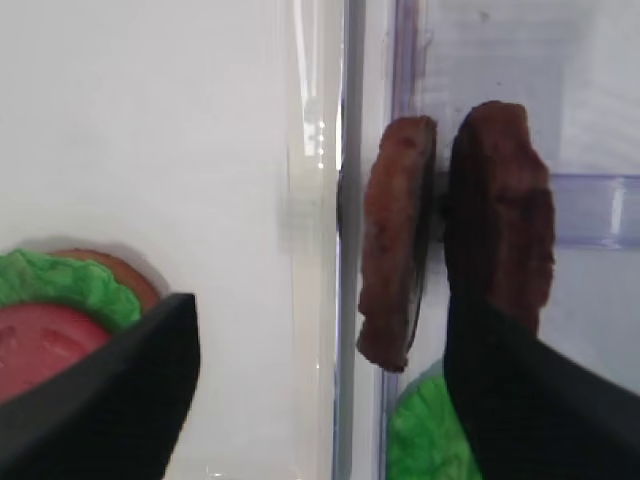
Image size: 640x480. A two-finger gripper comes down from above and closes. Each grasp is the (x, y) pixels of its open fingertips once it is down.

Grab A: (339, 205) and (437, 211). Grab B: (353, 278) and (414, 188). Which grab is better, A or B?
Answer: A

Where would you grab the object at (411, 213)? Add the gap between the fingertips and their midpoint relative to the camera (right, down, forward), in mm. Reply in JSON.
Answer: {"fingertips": [[328, 227], [438, 241]], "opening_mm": 39, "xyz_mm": [22, 3, 173]}

